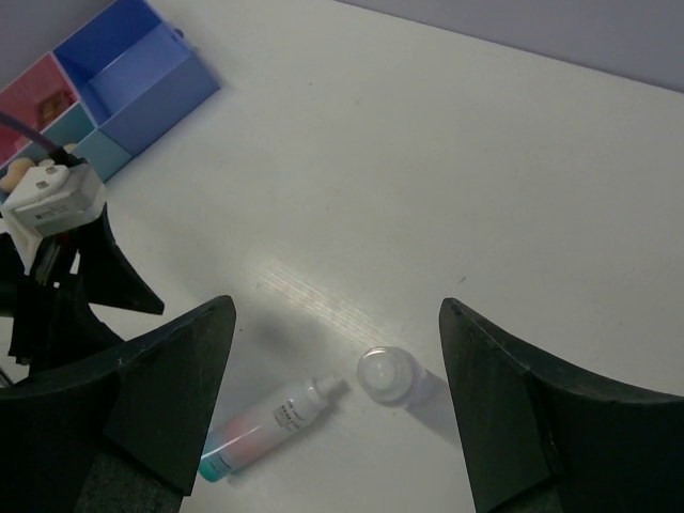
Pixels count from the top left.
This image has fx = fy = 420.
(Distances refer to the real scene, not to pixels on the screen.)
What distance separates the point at (x=114, y=89) from the point at (x=472, y=127)? Roughly is fine. Answer: 23 in
How far is the point at (x=159, y=313) from where the picture was taken? Roughly is fine. Answer: 16 in
Point to a bottle. It may not be in the frame, in which case answer "skip". Answer: (x=388, y=376)
